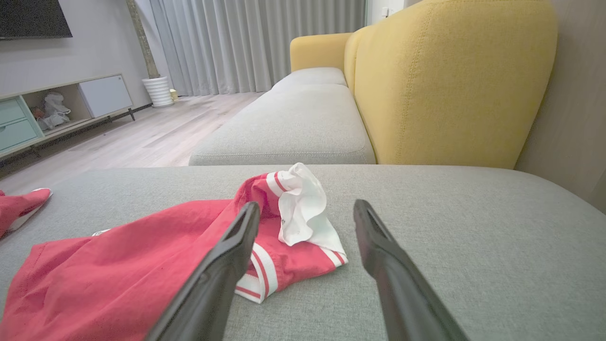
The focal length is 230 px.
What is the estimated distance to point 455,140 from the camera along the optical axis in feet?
1.701

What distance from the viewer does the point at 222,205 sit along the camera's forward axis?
0.280 meters

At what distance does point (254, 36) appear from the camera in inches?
132.30

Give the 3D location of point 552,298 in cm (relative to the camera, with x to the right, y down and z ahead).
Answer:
(23.4, 10.2, 20.5)

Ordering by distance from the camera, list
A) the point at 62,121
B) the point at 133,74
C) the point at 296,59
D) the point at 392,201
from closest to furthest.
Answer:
1. the point at 392,201
2. the point at 62,121
3. the point at 296,59
4. the point at 133,74

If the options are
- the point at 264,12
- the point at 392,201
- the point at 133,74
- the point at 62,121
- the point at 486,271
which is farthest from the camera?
the point at 264,12

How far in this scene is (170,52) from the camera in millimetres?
3598

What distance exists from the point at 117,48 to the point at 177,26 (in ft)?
3.486

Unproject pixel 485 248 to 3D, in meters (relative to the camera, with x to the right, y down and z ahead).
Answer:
(0.205, 0.067, 0.257)

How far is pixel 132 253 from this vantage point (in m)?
0.241

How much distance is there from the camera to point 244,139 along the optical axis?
0.703 m

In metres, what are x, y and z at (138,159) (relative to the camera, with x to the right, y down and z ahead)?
(-1.146, -0.210, 1.594)

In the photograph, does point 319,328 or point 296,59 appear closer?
point 319,328

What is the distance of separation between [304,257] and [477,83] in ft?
1.628

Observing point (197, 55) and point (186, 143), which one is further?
point (197, 55)

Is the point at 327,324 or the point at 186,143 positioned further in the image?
the point at 186,143

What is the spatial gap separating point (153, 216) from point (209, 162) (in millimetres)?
450

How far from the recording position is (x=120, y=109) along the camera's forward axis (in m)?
2.409

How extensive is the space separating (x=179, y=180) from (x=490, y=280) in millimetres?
497

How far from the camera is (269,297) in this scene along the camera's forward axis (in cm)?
22.4

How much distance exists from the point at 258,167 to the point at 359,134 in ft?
1.208

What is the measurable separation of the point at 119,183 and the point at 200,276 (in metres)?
0.524

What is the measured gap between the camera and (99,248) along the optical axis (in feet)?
0.797
